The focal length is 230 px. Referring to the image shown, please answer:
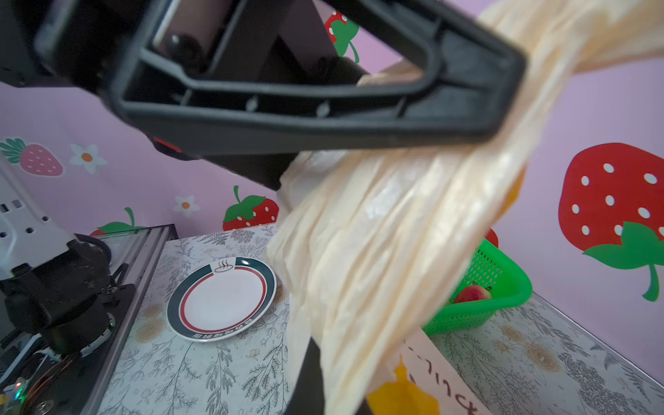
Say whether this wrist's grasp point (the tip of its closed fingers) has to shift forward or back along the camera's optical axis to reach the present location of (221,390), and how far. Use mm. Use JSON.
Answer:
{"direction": "forward", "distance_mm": 209}

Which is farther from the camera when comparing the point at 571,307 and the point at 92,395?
the point at 571,307

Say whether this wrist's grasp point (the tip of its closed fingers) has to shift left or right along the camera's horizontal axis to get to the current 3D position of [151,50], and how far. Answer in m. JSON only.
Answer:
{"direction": "left", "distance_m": 0.037}

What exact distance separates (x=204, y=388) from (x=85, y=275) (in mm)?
214

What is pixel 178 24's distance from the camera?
51mm

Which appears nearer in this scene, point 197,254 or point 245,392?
point 245,392

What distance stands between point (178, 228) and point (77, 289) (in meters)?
0.355

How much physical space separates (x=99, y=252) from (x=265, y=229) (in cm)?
34.0

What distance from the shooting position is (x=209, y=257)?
0.529 m

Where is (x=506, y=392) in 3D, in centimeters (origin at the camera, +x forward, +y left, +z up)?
(31.0, -23.8, -23.9)

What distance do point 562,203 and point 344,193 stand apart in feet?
1.853

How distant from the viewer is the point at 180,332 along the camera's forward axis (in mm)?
355

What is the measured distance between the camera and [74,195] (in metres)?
0.539

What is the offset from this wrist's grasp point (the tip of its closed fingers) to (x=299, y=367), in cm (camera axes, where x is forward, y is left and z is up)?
(11.8, 2.5, -9.1)

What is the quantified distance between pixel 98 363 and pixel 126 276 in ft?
0.606

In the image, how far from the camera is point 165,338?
36.3 centimetres

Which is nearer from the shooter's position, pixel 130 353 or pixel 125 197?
pixel 130 353

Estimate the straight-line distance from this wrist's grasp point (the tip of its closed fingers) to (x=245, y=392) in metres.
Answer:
0.297

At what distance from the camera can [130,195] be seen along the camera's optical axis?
577 millimetres

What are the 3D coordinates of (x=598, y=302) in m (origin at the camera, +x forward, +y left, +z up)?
(0.397, -0.464, -0.161)

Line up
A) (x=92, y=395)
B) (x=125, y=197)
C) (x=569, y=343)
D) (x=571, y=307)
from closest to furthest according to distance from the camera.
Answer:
(x=92, y=395) < (x=569, y=343) < (x=571, y=307) < (x=125, y=197)

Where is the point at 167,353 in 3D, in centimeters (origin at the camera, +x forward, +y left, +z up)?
(34.4, 23.8, -21.0)

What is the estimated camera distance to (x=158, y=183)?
58.4 cm

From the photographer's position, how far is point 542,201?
461 mm

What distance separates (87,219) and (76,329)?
1.214 feet

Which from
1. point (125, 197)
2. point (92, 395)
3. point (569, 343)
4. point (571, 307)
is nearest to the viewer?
point (92, 395)

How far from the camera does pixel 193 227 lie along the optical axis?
65.6 cm
